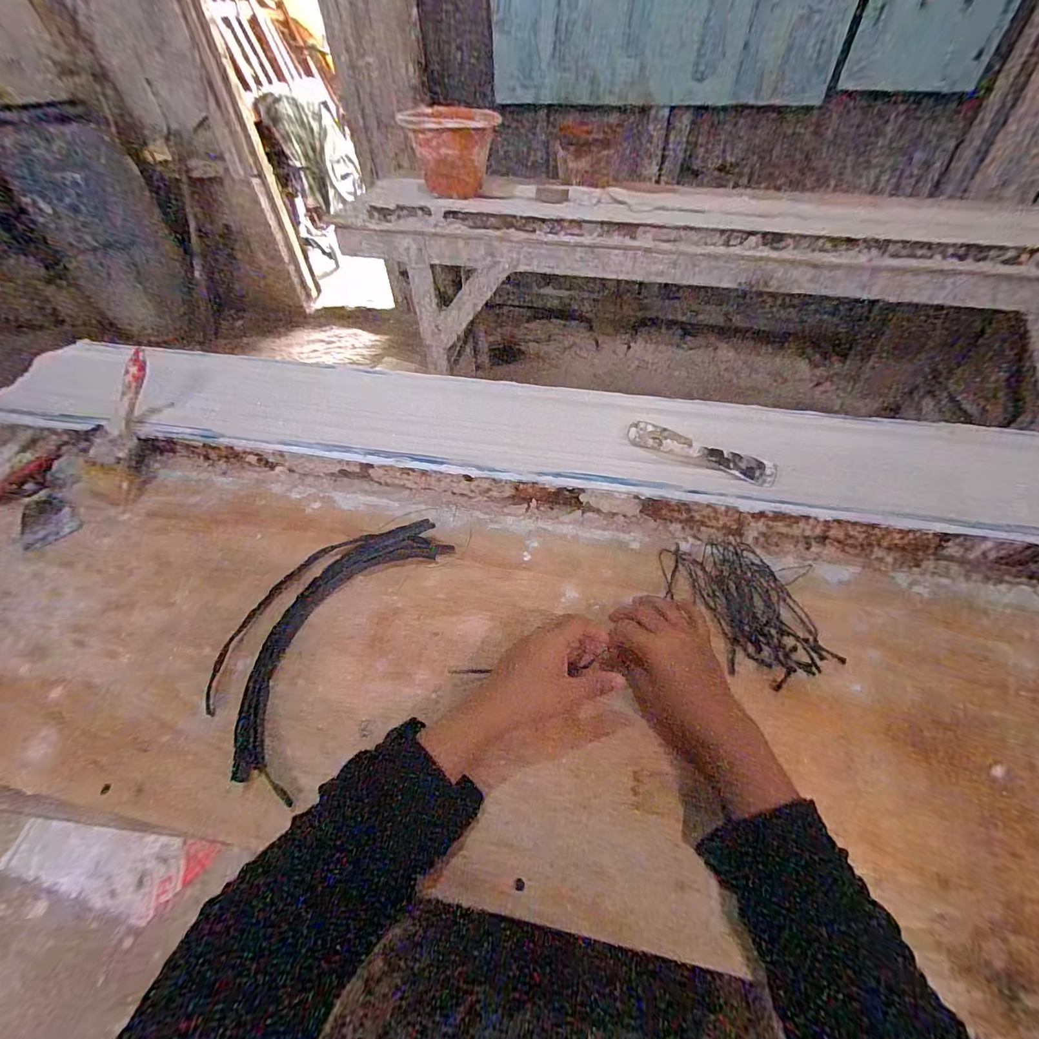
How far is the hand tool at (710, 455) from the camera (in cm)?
53.4
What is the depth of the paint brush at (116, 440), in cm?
58.5
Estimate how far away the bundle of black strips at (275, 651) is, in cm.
46.5
